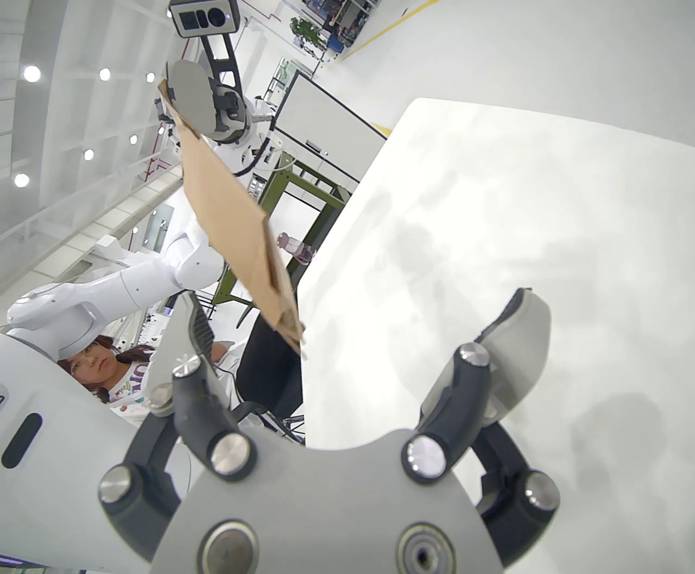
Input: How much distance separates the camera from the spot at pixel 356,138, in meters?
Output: 1.540 m.
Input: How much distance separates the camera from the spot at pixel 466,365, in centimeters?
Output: 7.2 cm.
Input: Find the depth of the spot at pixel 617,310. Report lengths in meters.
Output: 0.169 m.
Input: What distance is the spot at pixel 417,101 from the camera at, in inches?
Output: 21.8 in.
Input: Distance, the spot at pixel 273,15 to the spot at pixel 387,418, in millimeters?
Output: 7437 mm.
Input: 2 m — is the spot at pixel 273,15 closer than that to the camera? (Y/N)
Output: N.
